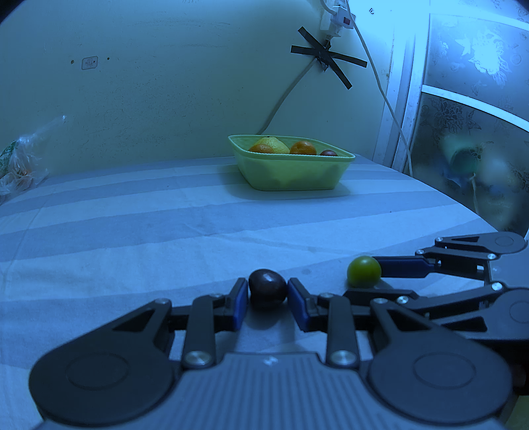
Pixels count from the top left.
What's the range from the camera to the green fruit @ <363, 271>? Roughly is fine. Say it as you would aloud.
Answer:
Seventeen centimetres
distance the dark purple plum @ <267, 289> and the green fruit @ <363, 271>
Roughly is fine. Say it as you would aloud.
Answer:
Eight centimetres
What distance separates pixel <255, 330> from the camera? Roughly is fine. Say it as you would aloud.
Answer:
Fourteen centimetres
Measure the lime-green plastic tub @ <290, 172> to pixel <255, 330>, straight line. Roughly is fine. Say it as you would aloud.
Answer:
Twenty-two centimetres
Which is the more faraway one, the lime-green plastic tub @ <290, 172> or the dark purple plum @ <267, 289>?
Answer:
The lime-green plastic tub
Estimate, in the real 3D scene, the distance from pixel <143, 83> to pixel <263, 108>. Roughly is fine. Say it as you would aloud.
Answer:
Twenty-six centimetres
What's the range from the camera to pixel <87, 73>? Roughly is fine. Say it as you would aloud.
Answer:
Twenty-nine centimetres
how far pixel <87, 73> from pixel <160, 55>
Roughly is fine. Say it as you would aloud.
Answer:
Fourteen centimetres
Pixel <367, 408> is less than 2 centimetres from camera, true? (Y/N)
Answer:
N
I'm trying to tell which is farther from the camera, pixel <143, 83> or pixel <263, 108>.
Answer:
Pixel <263, 108>
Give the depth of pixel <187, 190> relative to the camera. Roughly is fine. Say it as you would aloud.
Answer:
Thirty-one centimetres
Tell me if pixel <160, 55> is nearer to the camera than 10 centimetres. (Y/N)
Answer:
N
